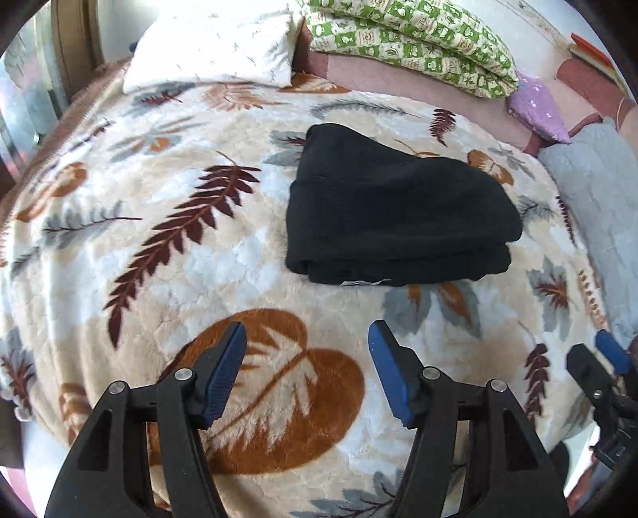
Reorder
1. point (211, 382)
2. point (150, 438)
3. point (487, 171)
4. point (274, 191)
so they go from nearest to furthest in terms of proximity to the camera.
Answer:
point (211, 382) < point (150, 438) < point (274, 191) < point (487, 171)

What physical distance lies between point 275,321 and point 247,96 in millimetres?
409

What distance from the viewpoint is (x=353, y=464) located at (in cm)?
11.5

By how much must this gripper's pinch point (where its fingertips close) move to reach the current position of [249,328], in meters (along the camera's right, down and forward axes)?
(-0.038, 0.009, 0.025)

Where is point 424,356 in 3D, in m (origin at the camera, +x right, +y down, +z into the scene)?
(0.087, 0.071, 0.159)

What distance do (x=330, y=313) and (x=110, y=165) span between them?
1.102 feet

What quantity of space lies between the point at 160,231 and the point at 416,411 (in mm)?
219

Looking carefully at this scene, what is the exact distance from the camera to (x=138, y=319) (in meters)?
0.141

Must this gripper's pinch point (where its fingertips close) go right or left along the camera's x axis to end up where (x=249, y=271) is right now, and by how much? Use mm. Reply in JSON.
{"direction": "left", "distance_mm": 43}

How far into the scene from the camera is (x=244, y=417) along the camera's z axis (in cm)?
12.3

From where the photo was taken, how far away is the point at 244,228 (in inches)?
7.91

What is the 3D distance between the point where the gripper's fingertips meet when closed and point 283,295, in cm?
4.7

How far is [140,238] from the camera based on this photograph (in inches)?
7.08

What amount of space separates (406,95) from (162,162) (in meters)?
0.530

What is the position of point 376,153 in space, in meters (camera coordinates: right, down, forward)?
(0.060, -0.093, 0.193)

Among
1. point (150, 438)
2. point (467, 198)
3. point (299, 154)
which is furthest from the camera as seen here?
point (299, 154)

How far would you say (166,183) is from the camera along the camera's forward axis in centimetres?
21.7

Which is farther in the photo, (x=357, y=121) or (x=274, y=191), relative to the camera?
(x=357, y=121)

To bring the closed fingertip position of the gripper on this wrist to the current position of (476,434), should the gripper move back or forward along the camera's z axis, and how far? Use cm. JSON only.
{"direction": "back", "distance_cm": 7.9}

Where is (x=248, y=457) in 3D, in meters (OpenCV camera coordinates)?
(-0.035, 0.119, 0.110)

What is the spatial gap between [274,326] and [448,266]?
0.427 ft

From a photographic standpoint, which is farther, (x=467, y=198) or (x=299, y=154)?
(x=299, y=154)

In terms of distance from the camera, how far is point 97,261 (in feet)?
0.525

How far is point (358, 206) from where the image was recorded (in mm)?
168

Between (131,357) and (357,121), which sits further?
(357,121)

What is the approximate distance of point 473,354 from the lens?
16.0 cm

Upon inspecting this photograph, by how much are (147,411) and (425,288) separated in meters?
0.208
